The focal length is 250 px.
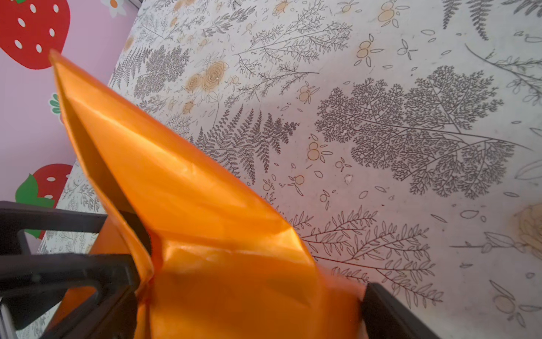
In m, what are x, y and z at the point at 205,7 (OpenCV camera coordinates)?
(-0.114, -0.260, 0.411)

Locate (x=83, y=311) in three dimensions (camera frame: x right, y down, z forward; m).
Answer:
(-0.060, 0.042, 0.076)

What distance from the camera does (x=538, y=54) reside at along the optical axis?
16.8cm

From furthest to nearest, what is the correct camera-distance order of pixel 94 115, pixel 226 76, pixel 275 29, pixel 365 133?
pixel 226 76, pixel 275 29, pixel 365 133, pixel 94 115

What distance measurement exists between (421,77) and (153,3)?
601 millimetres

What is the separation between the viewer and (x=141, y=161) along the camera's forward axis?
2.84 inches

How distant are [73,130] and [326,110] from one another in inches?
7.91

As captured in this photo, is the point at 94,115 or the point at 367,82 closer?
the point at 94,115

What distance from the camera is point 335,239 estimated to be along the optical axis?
19.7 cm

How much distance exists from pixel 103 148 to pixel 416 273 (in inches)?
7.20

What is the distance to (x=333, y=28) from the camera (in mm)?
256

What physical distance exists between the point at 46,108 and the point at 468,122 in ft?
2.372

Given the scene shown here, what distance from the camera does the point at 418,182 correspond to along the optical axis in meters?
0.180

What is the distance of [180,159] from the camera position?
0.074m

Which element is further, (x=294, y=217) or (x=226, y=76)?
(x=226, y=76)

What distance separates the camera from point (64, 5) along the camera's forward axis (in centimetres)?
51.3

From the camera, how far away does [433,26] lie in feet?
0.677

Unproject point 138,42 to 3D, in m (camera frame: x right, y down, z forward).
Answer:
(-0.298, -0.266, 0.525)

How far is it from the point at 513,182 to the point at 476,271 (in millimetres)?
53

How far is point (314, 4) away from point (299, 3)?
0.024m

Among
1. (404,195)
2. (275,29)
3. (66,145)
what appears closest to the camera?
(404,195)

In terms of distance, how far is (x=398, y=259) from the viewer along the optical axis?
0.570 ft

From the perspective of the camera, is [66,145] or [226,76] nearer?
[226,76]
